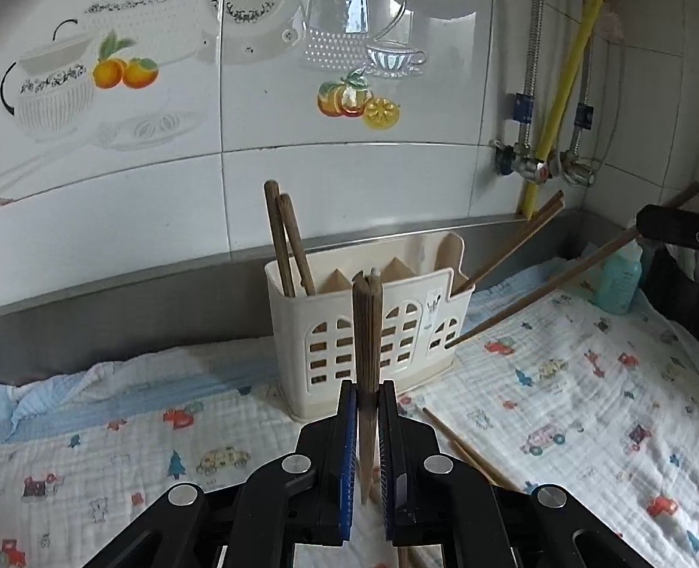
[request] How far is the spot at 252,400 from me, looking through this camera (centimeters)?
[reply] Roughly 34.8 cm
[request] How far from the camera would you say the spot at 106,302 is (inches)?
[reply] Roughly 12.6 in
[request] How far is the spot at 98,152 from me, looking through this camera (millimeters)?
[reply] Roughly 274 mm
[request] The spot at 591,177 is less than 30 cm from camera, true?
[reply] Nope
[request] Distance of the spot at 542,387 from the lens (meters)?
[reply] Roughly 0.367 m
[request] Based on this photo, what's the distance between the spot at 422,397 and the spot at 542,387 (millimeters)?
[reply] Roughly 145 mm
